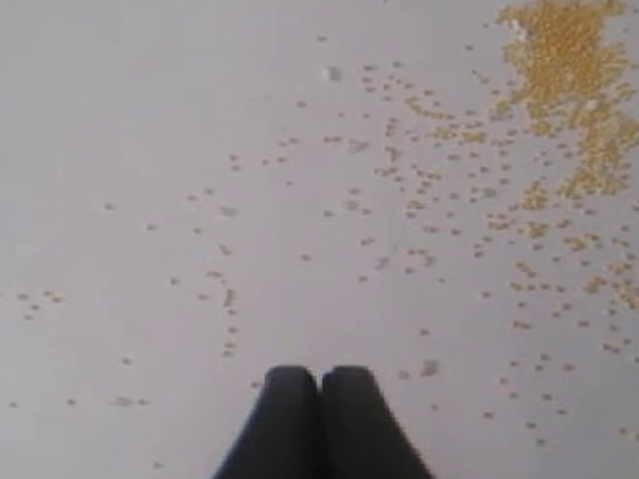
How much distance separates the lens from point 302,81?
260 mm

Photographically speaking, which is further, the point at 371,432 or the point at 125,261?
the point at 125,261

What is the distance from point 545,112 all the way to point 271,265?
0.281 ft

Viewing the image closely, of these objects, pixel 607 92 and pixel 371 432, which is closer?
pixel 371 432

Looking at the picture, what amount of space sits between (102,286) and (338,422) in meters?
0.166

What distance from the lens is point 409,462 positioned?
0.304ft

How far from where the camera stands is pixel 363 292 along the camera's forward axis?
0.832 feet

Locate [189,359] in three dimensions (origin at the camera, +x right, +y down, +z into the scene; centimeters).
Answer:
(-3.5, 3.2, 25.3)

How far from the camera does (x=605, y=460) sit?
24.8 cm

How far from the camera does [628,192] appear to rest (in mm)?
255

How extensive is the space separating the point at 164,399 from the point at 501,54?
131 millimetres

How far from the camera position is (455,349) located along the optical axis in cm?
25.2

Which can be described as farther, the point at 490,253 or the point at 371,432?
the point at 490,253

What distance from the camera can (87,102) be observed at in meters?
0.261

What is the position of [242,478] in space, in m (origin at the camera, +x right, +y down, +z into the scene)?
(-0.007, 0.022, 0.090)

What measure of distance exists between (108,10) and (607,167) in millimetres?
145

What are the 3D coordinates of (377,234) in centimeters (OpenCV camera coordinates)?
(1.6, -0.1, 25.5)

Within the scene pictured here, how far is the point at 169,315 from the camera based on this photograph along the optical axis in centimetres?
25.4

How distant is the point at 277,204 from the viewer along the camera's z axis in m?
0.257

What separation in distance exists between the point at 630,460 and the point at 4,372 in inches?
6.48

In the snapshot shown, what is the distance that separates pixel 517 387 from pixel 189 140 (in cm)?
11.0
